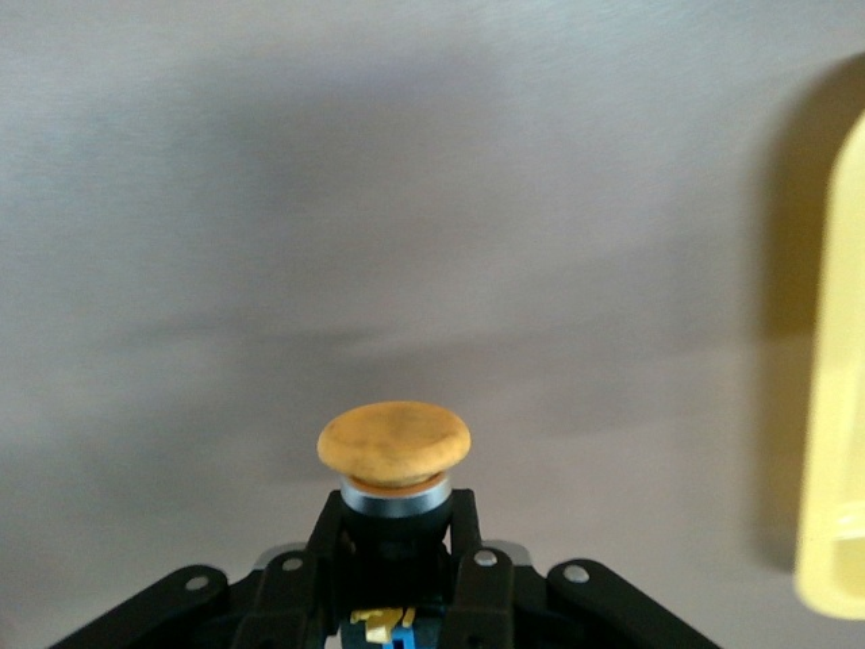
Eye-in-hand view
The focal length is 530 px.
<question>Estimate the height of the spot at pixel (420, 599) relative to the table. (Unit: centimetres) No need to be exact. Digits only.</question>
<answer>11</answer>
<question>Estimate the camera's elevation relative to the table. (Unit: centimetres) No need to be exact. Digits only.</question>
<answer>19</answer>
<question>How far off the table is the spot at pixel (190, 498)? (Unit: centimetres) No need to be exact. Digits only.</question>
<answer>0</answer>
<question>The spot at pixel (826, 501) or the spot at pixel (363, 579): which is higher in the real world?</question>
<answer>spot at pixel (363, 579)</answer>
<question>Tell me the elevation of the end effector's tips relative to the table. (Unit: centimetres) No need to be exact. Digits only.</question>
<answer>8</answer>
